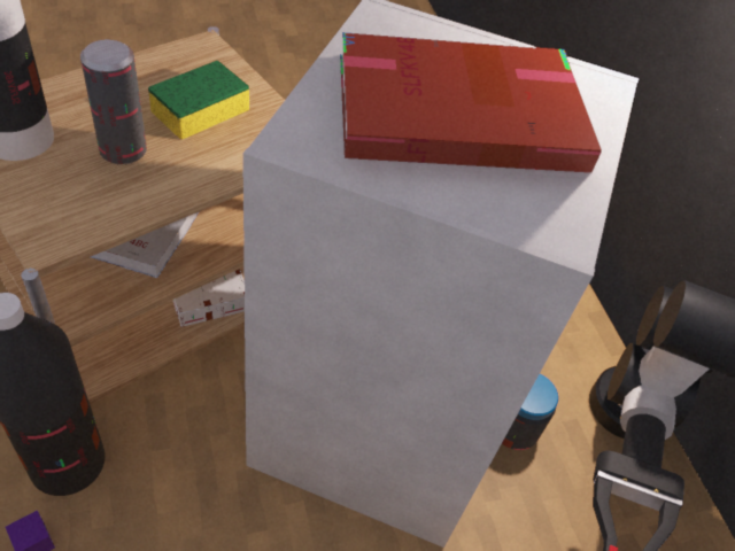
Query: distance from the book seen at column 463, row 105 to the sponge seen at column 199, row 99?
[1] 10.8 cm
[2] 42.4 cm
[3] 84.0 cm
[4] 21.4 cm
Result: 2
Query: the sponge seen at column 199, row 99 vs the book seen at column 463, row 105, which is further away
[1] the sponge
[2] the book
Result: 1
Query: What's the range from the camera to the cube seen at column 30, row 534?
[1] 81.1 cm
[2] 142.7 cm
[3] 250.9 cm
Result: 1
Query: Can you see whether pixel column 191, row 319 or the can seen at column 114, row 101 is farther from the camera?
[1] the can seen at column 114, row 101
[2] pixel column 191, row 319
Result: 2
